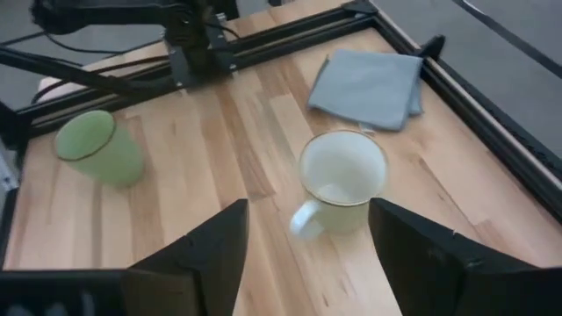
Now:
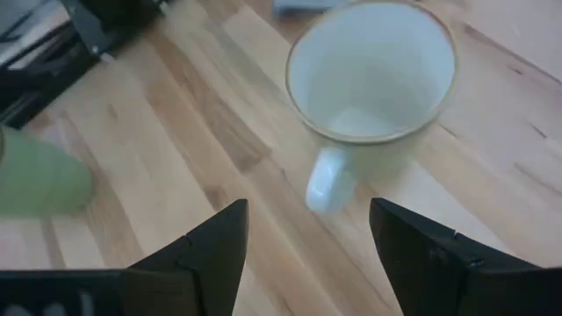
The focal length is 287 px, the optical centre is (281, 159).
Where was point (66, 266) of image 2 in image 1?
[102, 223]
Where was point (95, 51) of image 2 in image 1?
[178, 85]
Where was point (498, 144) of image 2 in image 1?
hidden
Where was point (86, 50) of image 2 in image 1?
[172, 82]
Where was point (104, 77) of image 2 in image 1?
[175, 103]
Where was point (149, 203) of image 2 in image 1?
[179, 200]
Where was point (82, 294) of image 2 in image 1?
on the gripper
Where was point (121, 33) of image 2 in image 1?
[200, 80]
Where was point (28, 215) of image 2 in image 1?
[98, 179]
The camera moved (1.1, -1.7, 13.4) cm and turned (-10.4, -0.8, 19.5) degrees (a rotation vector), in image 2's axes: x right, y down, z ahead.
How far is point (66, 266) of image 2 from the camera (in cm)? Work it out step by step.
Same point in image 1: (102, 223)
Lens distortion: small
With the camera's turn undone = (102, 223) rotated by (10.4, 0.8, -19.5) degrees = (136, 223)
Shift in x = 136 - 66 = 70 px
Pixels from centre = 136 - 281 = -145 px
Depth = (focal length × move right - pixels from centre × move ahead) / shift = (287 × 1.1 - (-145) × 13.4) / 70 = (315.7 - (-1943)) / 70 = 2258.7 / 70 = 32.3 cm
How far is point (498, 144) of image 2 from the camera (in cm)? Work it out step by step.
Same point in image 1: hidden, so can't triangulate
Depth by eye ≈ 23.4 cm
